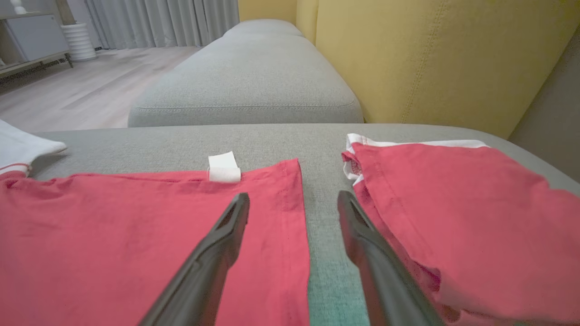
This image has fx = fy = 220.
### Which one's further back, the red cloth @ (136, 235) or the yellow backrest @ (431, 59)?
yellow backrest

